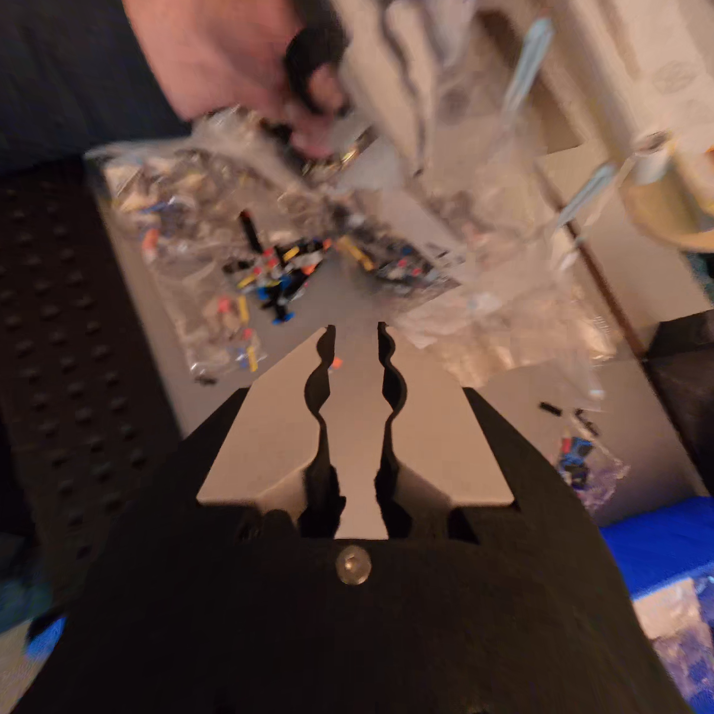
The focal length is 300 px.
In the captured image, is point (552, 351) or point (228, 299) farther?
point (552, 351)

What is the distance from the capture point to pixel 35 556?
300 mm

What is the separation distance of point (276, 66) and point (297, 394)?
9.20 inches

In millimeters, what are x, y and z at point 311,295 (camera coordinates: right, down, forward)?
(-46, -61, 298)

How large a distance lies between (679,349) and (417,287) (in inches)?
12.27

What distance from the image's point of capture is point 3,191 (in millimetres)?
239

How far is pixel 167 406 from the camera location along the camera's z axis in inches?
9.60

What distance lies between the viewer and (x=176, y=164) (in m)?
0.256

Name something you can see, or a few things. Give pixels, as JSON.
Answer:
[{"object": "clear bag", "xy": [463, 216]}]

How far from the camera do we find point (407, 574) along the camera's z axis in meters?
0.048

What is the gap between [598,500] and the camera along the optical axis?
31.8 cm

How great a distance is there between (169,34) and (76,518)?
0.334 m

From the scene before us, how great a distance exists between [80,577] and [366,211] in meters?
0.332

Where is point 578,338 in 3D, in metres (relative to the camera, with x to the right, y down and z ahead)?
(0.246, -0.020, 0.333)

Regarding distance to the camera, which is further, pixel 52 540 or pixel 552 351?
pixel 552 351

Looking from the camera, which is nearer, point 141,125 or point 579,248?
point 141,125

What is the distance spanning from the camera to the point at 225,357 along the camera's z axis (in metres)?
0.268

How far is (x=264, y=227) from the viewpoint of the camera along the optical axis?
0.298 metres
